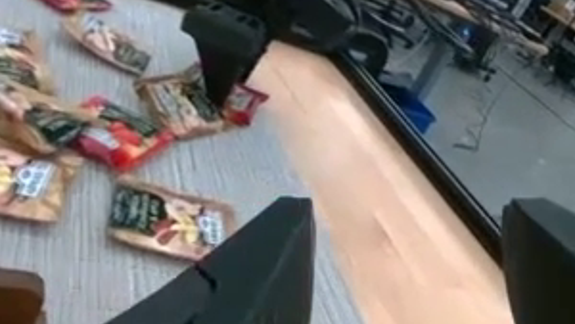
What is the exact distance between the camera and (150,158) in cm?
43.2

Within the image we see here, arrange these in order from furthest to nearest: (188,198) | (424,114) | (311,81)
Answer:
(424,114)
(311,81)
(188,198)

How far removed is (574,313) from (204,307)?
46 mm

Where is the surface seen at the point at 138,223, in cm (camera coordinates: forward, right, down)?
(36.3, -8.3, 3.4)

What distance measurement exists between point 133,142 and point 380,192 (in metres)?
0.228

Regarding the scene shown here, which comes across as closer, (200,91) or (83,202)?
(83,202)

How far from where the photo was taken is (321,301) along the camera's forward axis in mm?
384

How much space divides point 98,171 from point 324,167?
0.686 ft

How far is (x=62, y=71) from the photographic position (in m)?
0.472

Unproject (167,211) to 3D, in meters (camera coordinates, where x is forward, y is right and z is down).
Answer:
(0.383, -0.070, 0.029)

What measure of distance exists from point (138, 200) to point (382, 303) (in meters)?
0.168

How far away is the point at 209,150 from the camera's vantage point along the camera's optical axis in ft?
1.558

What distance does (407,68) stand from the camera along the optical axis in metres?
3.638

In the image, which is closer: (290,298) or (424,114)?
(290,298)

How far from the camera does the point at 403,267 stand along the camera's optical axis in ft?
1.516

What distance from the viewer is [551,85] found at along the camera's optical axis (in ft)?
16.529

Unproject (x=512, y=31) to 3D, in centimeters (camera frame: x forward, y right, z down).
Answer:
(338.7, 129.1, -74.4)

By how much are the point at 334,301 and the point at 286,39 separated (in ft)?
1.533

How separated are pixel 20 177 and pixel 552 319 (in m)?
0.322

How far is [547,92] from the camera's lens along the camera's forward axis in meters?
4.990

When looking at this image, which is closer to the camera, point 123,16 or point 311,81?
point 123,16

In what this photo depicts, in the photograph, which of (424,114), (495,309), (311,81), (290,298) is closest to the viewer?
(290,298)

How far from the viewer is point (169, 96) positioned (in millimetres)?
492
